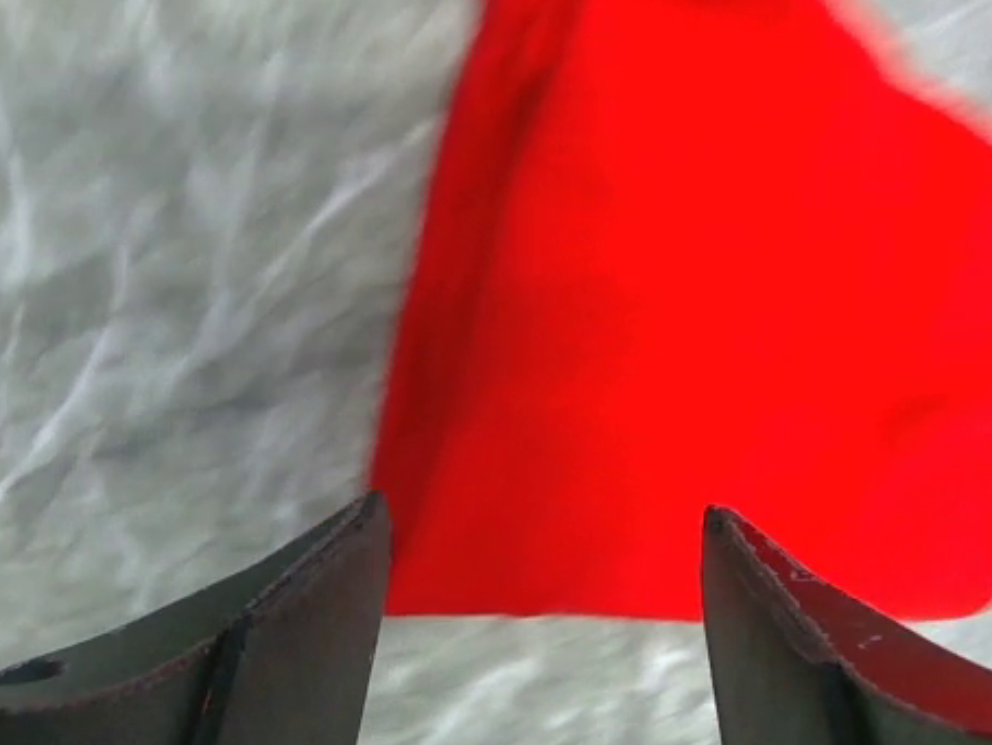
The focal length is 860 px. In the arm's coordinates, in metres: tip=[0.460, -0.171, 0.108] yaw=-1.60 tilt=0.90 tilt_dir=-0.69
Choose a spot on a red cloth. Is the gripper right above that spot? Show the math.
Red cloth: pixel (735, 274)
Where the gripper would land: (343, 428)
Offset right in the picture ≈ 0.117 m
Offset up in the picture ≈ 0.038 m
Picture right, in the arm's axes = (cos(yaw), sin(yaw)) = (cos(-1.60), sin(-1.60)) = (-0.029, -1.000)
Picture up, in the arm's axes = (-sin(yaw), cos(yaw)) = (1.000, -0.029)
Move = offset right × picture right + offset up × picture up = 0.117 × (-0.029, -1.000) + 0.038 × (1.000, -0.029) = (0.035, -0.118) m
Goal = tip + move = (0.460, -0.171) + (0.035, -0.118) = (0.495, -0.289) m
Length of the move = √(0.035² + (-0.118)²) = 0.123 m
Lined up (within 0.02 m)? 0.123 ≥ 0.02, so no
